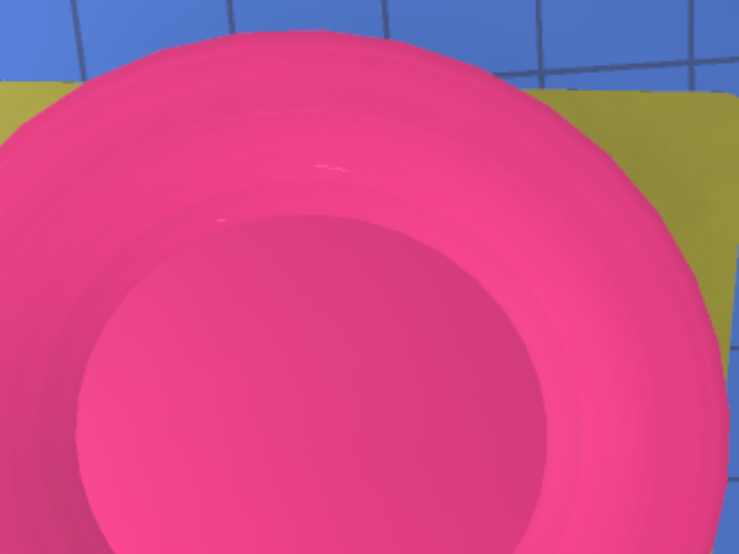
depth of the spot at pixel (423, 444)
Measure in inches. 16.2 inches
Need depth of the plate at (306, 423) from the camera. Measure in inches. 16.2 inches
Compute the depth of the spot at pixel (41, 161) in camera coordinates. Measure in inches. 15.0 inches
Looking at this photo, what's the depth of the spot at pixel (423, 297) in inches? 15.8 inches
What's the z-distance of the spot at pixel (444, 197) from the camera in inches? 15.3 inches
